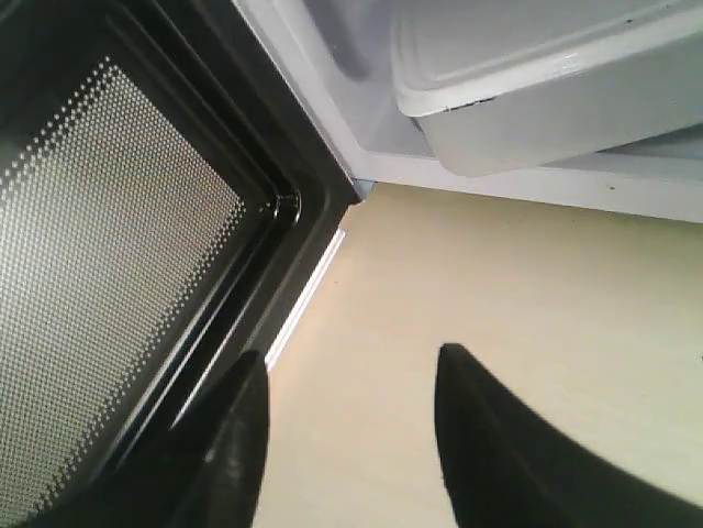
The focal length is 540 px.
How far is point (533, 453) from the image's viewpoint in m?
0.08

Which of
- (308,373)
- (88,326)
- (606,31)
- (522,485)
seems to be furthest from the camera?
(308,373)

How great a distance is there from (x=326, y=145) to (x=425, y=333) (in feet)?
0.42

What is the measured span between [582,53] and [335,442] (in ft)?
0.73

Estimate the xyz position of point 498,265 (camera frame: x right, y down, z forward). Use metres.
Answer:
(0.088, 0.015, 0.320)

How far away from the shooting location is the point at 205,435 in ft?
0.26

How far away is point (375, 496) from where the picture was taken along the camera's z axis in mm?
271

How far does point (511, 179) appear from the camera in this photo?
297 millimetres

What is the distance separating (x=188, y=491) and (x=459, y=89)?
196 mm

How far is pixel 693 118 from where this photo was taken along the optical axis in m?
0.23

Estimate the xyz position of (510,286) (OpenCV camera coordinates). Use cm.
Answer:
(9.2, 2.6, 30.9)

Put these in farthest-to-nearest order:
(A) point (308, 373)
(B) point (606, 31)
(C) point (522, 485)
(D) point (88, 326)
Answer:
(A) point (308, 373) > (D) point (88, 326) > (B) point (606, 31) > (C) point (522, 485)

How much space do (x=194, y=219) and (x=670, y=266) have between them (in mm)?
254

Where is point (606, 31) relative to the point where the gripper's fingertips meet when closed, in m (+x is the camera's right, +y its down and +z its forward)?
(0.098, -0.111, 0.088)

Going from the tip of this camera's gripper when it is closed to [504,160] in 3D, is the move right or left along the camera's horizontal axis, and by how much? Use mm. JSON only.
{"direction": "right", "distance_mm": 73}

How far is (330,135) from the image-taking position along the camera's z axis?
1.088ft

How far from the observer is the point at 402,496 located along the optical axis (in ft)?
0.87

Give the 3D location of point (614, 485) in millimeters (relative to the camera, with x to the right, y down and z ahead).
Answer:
(34, 31, 70)

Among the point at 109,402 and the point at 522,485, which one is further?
the point at 109,402

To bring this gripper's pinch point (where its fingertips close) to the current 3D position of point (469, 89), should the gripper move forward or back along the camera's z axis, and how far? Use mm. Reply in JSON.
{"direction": "forward", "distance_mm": 104}

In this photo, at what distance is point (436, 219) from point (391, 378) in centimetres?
11.1

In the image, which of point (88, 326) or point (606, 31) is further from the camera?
point (88, 326)

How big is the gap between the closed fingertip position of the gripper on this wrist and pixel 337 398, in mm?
198

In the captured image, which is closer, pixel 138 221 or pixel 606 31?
pixel 606 31

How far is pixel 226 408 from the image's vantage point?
8.8 centimetres

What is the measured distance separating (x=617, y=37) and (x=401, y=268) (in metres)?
0.18

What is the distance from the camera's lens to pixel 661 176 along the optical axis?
0.25 meters
